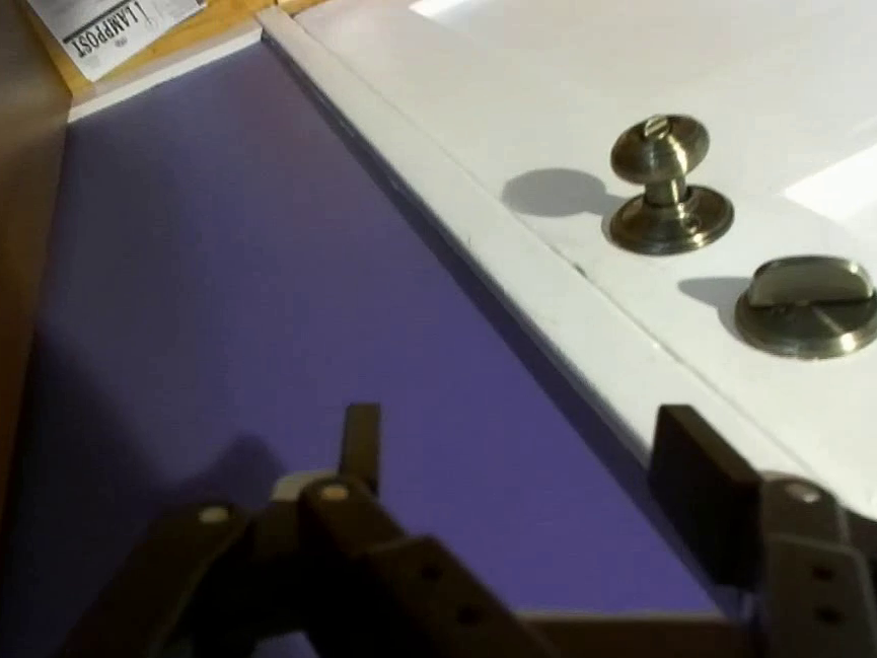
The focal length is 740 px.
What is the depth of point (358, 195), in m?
0.589
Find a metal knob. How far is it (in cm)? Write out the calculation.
Pixel: (673, 219)
Opposite edges: (671, 115), (671, 253)
Size in pixels = 253 − 115 = 138 px
Actual size ≈ 7.5 cm
Depth = focal length × actual size ÷ size in pixels = 740 × 7.5 ÷ 138 = 40.2 cm
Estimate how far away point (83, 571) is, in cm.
37.4
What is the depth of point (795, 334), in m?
0.340
